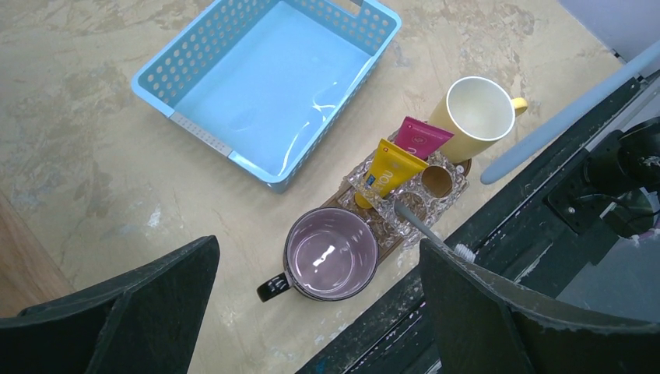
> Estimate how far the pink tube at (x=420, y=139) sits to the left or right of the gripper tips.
8.7 cm to the right
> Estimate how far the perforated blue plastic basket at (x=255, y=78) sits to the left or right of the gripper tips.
10.8 cm to the left
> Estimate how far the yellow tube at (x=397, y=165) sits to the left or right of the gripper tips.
6.4 cm to the right
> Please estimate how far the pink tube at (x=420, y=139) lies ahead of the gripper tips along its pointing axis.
~16.1 cm
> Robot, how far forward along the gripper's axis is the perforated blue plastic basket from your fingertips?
~36.4 cm
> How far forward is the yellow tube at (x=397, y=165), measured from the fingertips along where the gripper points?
~13.6 cm
